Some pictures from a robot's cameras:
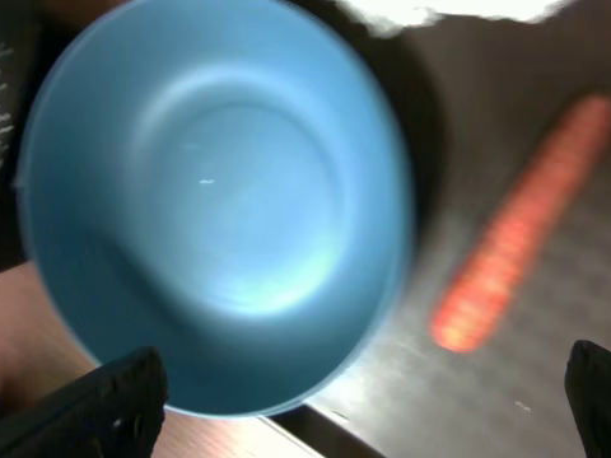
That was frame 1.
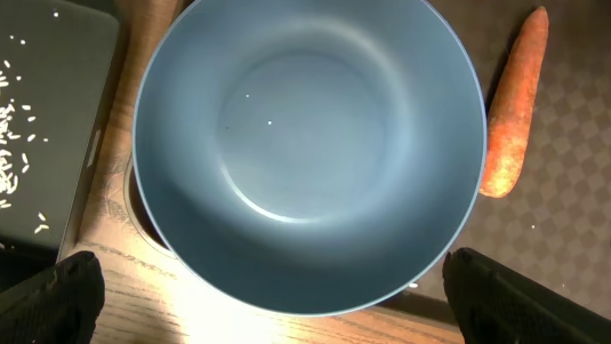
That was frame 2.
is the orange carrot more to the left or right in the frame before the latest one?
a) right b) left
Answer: a
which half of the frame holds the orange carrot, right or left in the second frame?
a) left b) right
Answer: b
